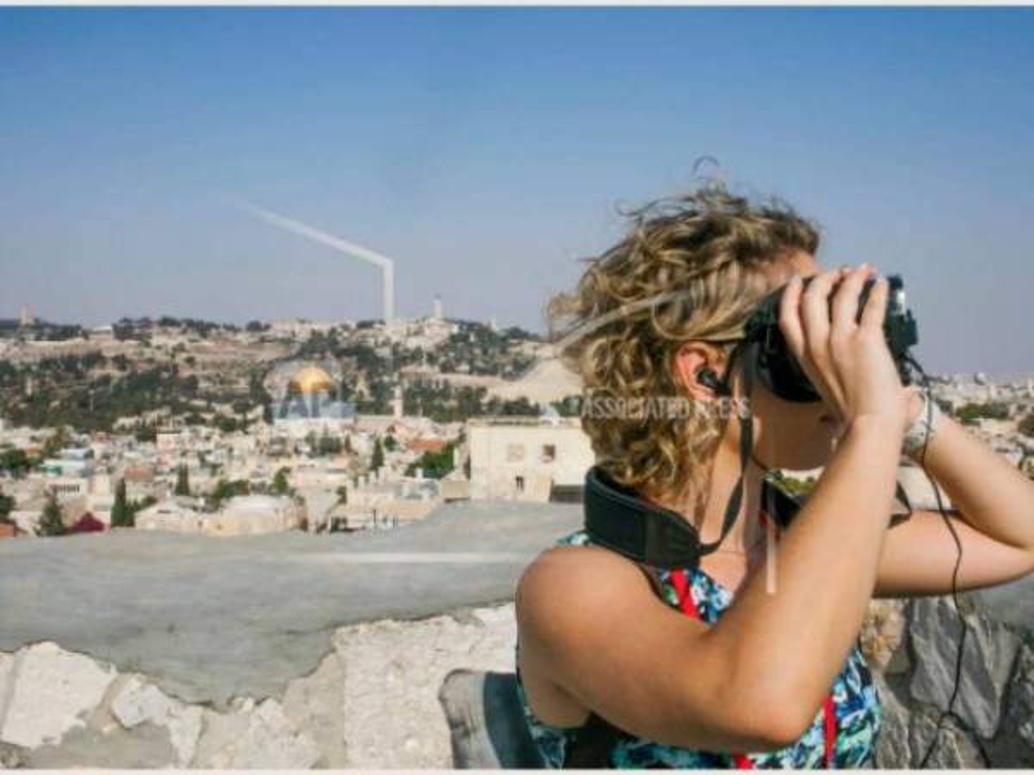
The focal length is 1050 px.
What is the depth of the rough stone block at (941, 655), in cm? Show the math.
Opposite edges: (975, 610), (976, 733)
Physical span ≈ 19.7 cm
Span in pixels = √((976 − 975)² + (733 − 610)²) = 123 px
Distance from the camera = focal length × physical span / span in pixels = 1050 × 19.7 / 123 = 168.2 cm
